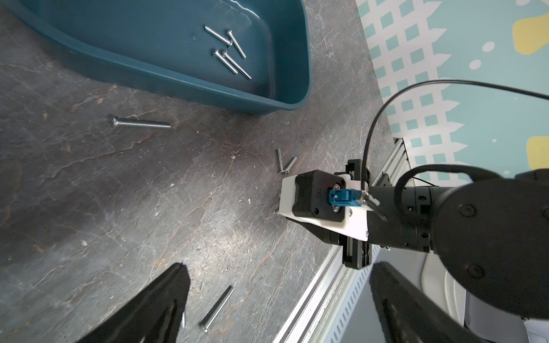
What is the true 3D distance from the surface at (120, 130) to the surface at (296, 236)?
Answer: 23.9 centimetres or so.
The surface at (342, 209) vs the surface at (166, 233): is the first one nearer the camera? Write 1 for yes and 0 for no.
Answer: 1
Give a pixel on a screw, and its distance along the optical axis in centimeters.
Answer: (221, 308), 19.6 centimetres
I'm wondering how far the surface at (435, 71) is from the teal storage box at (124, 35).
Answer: About 68.2 centimetres.
